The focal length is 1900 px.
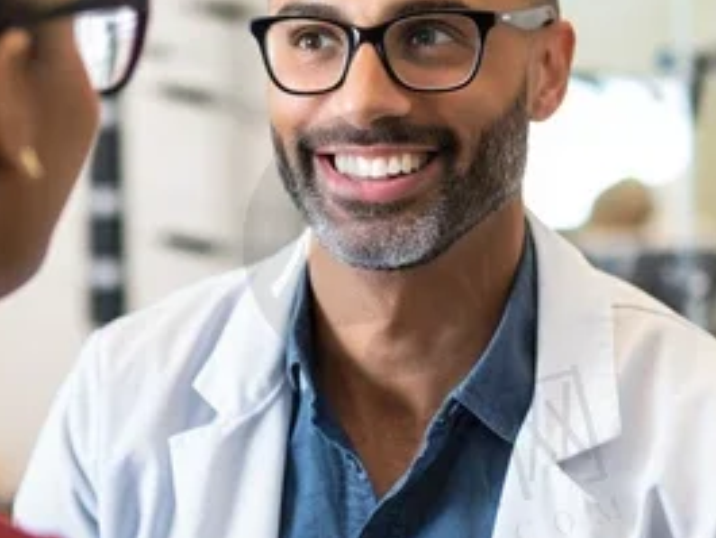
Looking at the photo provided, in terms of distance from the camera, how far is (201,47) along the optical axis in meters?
1.76

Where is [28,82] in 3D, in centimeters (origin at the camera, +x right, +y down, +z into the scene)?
(-8, -4, 45)

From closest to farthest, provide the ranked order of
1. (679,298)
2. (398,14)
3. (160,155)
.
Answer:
(398,14) → (679,298) → (160,155)

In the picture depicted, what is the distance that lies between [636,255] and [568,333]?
0.46 m

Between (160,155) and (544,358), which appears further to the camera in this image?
(160,155)

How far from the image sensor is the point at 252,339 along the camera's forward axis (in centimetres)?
95

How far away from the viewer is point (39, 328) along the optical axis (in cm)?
152

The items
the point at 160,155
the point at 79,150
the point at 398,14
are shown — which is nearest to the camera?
the point at 79,150

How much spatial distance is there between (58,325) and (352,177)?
2.50 feet

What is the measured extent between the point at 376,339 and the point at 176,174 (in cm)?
85

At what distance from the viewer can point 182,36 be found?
5.82ft

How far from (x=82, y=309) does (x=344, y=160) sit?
90 cm

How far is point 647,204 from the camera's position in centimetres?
135

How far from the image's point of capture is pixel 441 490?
904mm

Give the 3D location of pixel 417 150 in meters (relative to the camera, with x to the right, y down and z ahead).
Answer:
(0.03, -0.05, 0.87)

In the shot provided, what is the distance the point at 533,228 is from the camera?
0.96 metres

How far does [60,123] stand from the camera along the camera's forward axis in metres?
0.47

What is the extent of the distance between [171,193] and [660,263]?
1.87ft

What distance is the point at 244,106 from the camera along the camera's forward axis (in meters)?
1.74

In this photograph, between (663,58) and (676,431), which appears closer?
(676,431)

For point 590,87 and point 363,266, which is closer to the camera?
point 363,266

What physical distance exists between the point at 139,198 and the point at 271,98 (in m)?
0.91

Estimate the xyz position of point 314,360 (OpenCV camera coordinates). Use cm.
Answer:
(-2, 5, 96)
